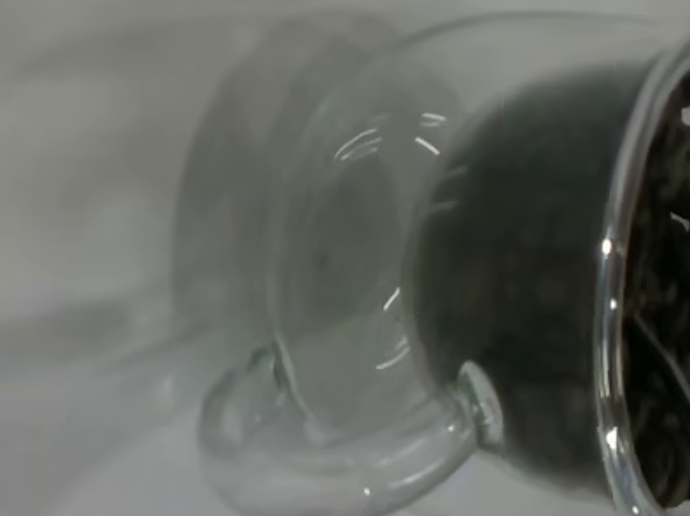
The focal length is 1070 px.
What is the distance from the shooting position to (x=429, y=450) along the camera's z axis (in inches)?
9.81

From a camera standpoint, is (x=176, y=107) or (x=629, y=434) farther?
(x=176, y=107)

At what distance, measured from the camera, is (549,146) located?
163mm

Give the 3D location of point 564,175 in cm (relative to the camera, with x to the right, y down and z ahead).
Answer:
(3.2, -1.2, 15.7)

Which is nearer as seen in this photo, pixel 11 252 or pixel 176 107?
pixel 11 252

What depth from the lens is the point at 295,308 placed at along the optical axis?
0.212 m

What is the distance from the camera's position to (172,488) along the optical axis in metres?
0.193

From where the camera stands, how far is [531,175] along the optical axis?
16.2 cm

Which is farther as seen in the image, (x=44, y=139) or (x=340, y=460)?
(x=340, y=460)

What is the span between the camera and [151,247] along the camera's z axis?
186 millimetres

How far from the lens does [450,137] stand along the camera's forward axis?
0.242m

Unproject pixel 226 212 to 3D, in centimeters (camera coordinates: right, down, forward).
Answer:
(-2.2, -0.8, 19.9)

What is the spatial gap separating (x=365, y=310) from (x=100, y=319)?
6.2 cm

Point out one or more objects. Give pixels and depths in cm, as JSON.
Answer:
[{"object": "thin stem", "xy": [669, 375], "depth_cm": 17.2}, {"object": "beans", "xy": [687, 306], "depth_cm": 19.0}]

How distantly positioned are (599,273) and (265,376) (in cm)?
8.2

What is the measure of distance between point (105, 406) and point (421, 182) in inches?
3.47

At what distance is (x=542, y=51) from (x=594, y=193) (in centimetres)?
13.4

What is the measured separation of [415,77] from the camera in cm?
23.8
